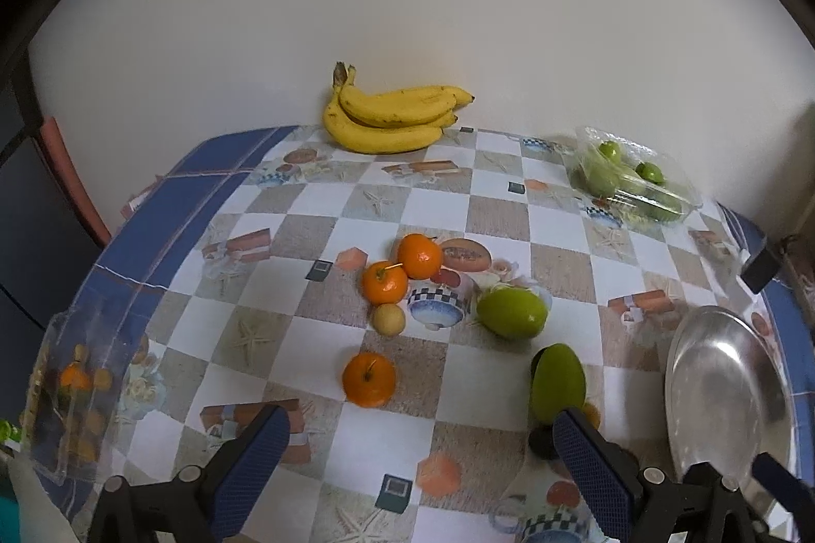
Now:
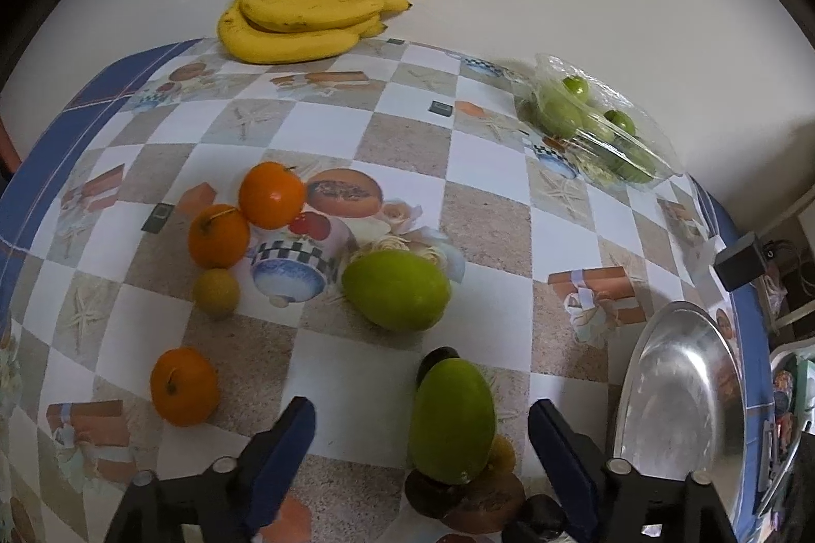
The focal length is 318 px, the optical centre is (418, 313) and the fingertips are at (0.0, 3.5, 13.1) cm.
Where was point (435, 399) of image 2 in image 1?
[548, 370]
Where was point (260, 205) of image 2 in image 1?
[414, 262]
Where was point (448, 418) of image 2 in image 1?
[558, 384]
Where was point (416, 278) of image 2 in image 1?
[527, 303]
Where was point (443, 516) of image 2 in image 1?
[554, 468]
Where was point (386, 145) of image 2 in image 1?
[485, 220]
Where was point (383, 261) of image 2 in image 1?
[503, 295]
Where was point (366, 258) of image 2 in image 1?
[488, 297]
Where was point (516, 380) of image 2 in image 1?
[594, 371]
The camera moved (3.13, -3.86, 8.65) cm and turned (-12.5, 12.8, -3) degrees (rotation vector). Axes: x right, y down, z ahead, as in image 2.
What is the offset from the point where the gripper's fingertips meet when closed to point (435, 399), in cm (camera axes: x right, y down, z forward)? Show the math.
In image 1: (548, 370)
Lens distortion: small
With the camera's turn undone = (548, 370) rotated by (12.5, -12.8, 3) degrees = (468, 303)
Parallax in y = 303 - 399 = -96 px
Pixels from centre = 303 - 313 = -10 px
Depth = (focal length * move down - pixels from centre * move ahead) / parallax = (318 * (-3.86) - (-10) * 8.65) / (-96) = (-1227.48 - (-86.5)) / (-96) = -1140.98 / (-96) = 11.9 cm
Right of the camera = (x - centre x) * depth / focal length = (435 - 418) * 11.9 / 318 = 0.6 cm
Down from the camera = (y - centre y) * depth / focal length = (399 - 313) * 11.9 / 318 = 3.2 cm
From the fingertips = (right, down, depth) - fingertips = (0.6, 3.2, 11.9) - (0.0, 3.5, 13.1) = (0.6, -0.3, -1.2) cm
Would closing now pinch that exact spot? yes
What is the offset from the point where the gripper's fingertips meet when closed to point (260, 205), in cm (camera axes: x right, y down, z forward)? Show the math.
In image 1: (414, 262)
Lens distortion: too large to triangulate
Depth ~ 14.7 cm
Right of the camera ~ -8.4 cm
Down from the camera ~ -5.7 cm
From the fingertips = (right, down, depth) - fingertips = (-8.4, -5.7, 14.7) - (0.0, 3.5, 13.1) = (-8.4, -9.2, 1.6) cm
Would closing now pinch that exact spot? no
